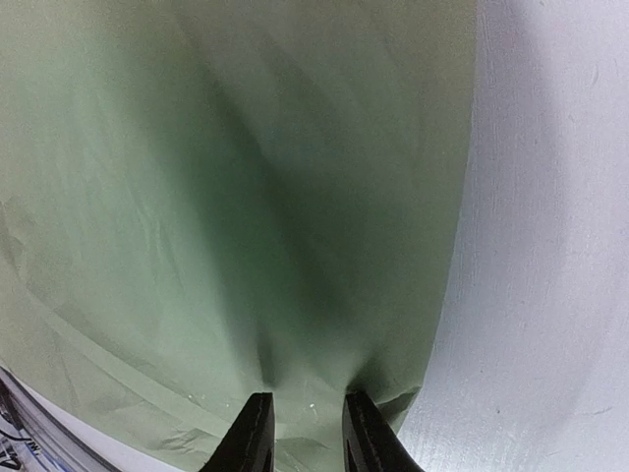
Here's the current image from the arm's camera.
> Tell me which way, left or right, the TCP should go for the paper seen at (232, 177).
left
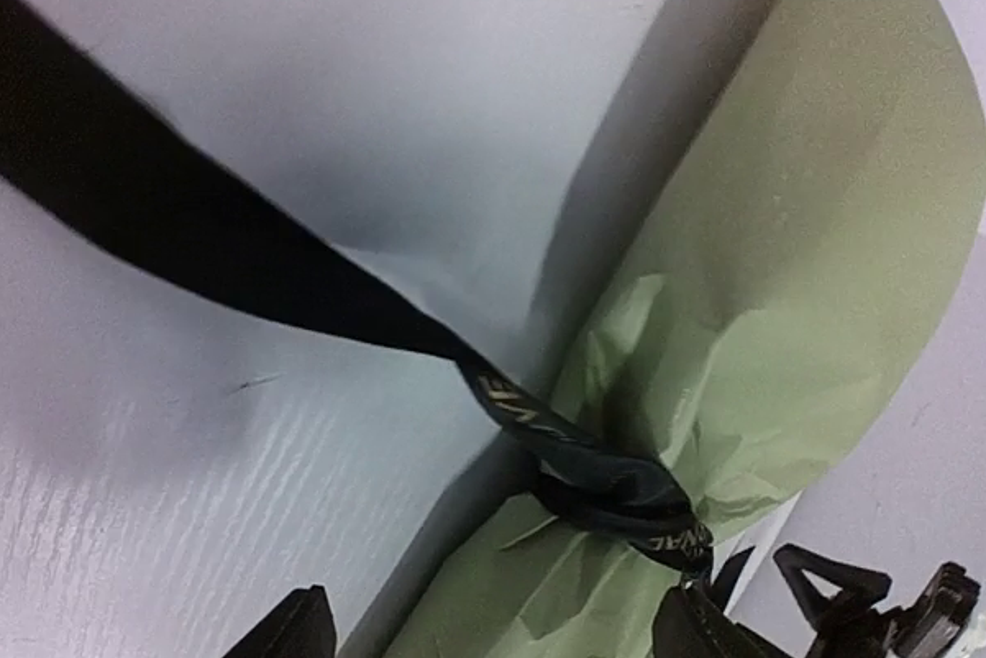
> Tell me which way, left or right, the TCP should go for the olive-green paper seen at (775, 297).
right
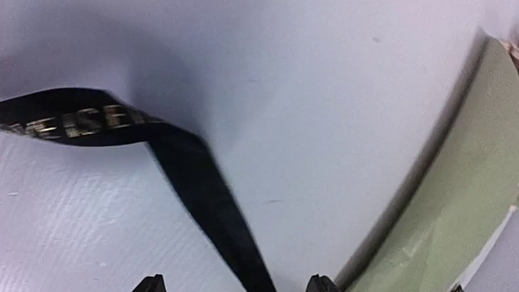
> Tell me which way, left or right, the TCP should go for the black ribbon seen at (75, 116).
left
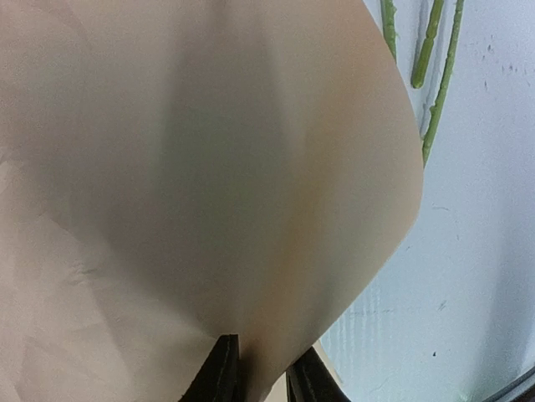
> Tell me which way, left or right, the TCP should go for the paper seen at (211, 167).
left
